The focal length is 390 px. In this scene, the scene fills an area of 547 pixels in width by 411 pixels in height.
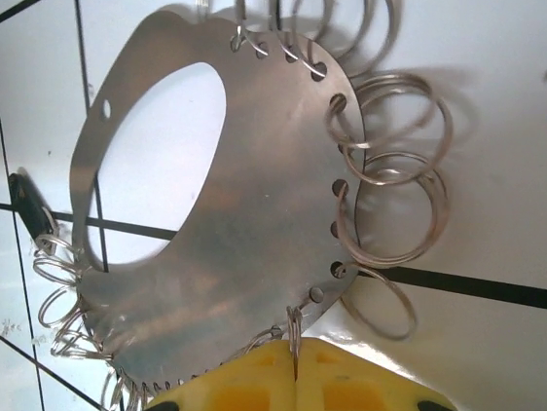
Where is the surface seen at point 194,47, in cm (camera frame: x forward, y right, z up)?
(12.1, -2.4, 4.9)

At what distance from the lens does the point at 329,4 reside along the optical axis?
3.62 inches

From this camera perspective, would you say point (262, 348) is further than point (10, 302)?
No

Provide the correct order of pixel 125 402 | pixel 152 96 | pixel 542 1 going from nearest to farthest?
pixel 542 1, pixel 152 96, pixel 125 402

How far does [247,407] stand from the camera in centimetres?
7.1

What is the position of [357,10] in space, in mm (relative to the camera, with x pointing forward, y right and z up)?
(88, 19, 44)

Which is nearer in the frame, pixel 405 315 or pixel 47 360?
pixel 405 315

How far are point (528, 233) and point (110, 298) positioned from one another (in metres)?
0.162

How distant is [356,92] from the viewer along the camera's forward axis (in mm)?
90

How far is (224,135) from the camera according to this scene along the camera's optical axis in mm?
117

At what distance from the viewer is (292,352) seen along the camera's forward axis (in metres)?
0.081

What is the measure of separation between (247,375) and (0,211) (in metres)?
0.243

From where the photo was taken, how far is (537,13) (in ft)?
0.222

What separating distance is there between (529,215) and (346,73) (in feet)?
0.164

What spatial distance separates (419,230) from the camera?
0.085 meters

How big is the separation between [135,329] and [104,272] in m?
0.031

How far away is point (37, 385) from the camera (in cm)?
25.2

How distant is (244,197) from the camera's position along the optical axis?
0.114 meters

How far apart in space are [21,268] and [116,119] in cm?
14.6

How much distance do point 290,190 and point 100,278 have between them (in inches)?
4.58

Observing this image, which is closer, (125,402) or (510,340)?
(510,340)

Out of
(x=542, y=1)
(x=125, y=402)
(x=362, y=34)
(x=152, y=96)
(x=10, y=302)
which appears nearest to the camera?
(x=542, y=1)

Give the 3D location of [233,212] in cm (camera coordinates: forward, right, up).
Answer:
(11.7, -1.2, -0.2)
